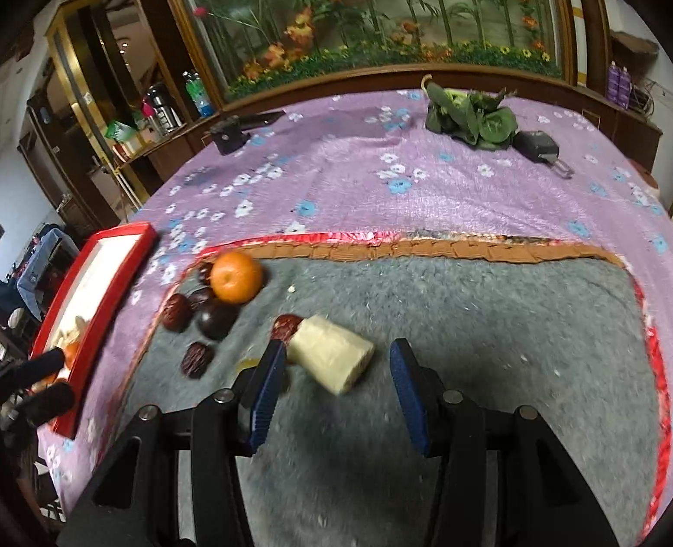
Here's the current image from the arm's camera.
Query: What's the range from the camera to the grey mat near column 491, row 340?
Result: The z-distance from the camera to the grey mat near column 491, row 340 is 4.9 inches.
Query: Judge whether the red date near column 287, row 327 lies more than 13 inches away from the camera. Reply YES or NO.
Result: NO.
Query: The pale chunk near column 331, row 360 is it farther from camera than the spot at column 151, row 411? Reply YES or NO.
Result: YES.
Query: Out of the spot at column 344, row 317 and the spot at column 280, row 478, which one is the farther away?
Result: Of the spot at column 344, row 317 and the spot at column 280, row 478, the one sitting further away is the spot at column 344, row 317.
Query: Where along the depth axis is the spot at column 347, row 293, counting from the camera?
Result: From the lens, the spot at column 347, row 293 is about 6.5 inches away.
